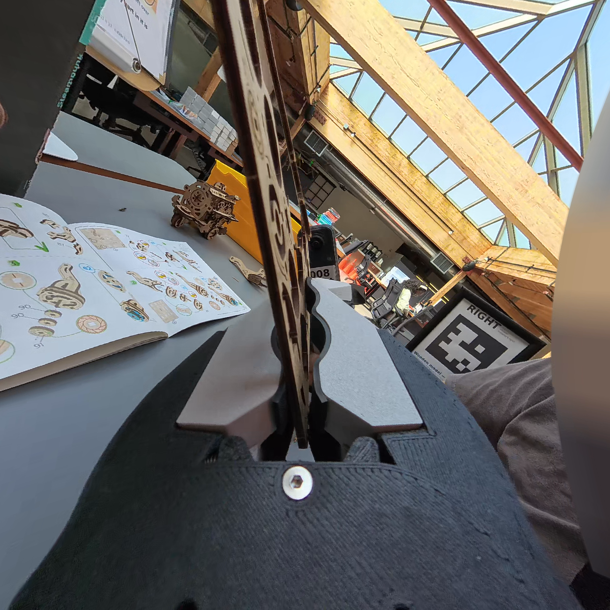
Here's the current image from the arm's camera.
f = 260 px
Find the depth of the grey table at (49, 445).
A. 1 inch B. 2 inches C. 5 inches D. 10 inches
C
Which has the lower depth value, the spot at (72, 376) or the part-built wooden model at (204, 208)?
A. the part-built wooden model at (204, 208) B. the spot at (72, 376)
B
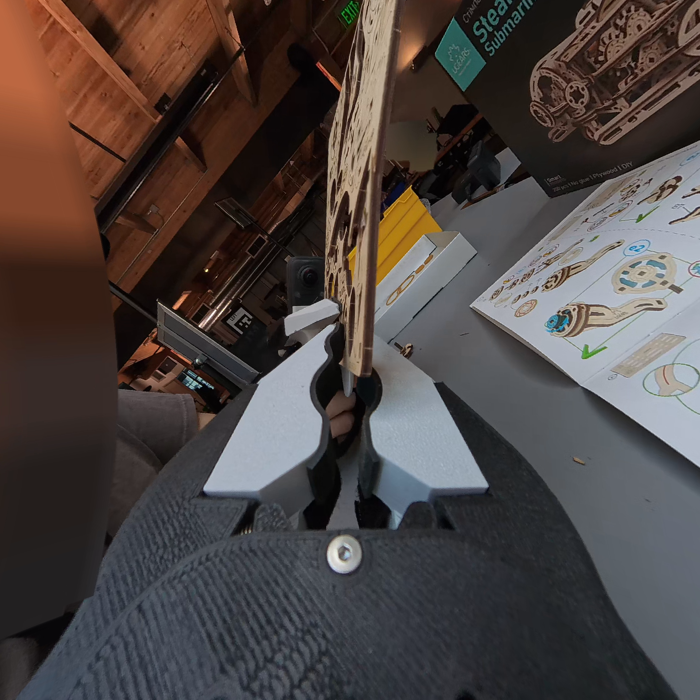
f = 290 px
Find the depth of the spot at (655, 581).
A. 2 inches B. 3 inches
B
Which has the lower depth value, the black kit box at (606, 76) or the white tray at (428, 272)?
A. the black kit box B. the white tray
A
